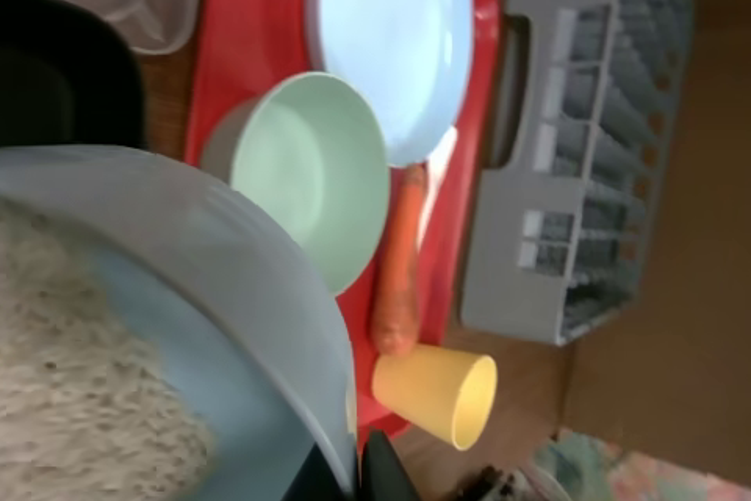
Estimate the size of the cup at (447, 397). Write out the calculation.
Real size ≈ 10.2 cm
Opposite edges: (373, 384), (492, 406)
Apparent size = √((492 - 373)² + (406 - 384)²) = 121 px
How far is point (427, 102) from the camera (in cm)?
39.9
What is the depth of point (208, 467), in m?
0.130
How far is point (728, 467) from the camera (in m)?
0.867
